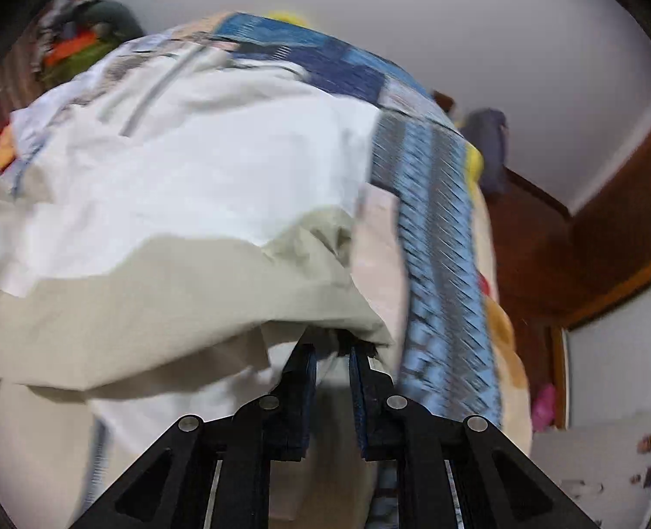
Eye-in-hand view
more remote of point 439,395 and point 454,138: point 454,138
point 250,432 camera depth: 6.0 centimeters
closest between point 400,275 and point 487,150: point 400,275
